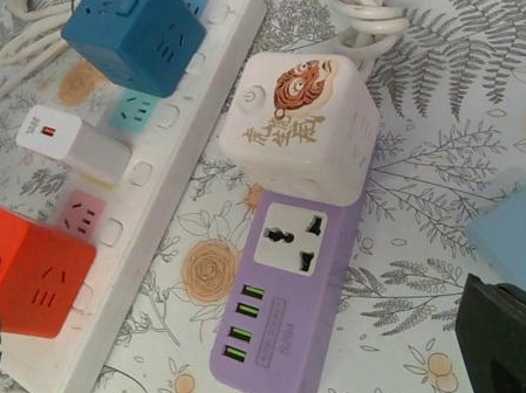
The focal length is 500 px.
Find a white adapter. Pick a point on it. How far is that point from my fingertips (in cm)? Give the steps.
Where the fingertips would meet: pixel (238, 318), depth ≈ 9.5 cm
White adapter: pixel (55, 135), depth ≈ 30.2 cm
Ahead = object depth − fingertip depth = 30.2 − 9.5 = 20.7 cm
Right of the fingertips ≈ -10.6 cm
Down from the fingertips ≈ -3.7 cm
Total distance = √(ahead² + right² + down²) = √(20.7² + (-10.6)² + (-3.7)²) = 23.5 cm
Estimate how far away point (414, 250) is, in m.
0.26
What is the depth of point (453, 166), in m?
0.27
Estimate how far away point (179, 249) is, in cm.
32.5
